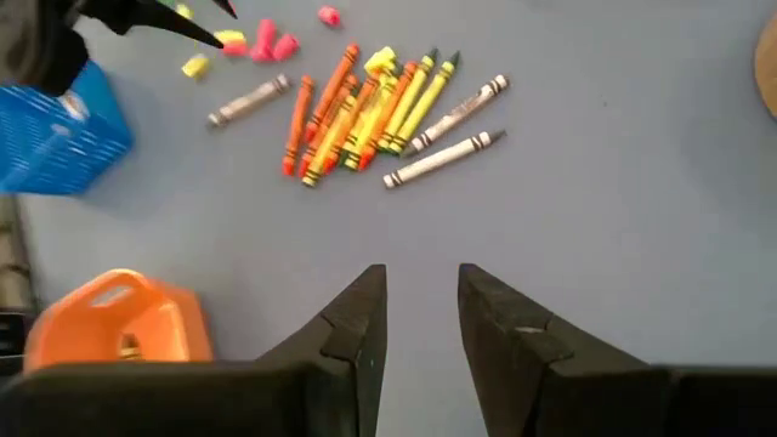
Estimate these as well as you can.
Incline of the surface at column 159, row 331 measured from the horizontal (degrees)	2
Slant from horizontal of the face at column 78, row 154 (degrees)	82
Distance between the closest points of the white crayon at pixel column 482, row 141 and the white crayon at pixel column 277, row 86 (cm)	13.1
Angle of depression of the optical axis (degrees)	66
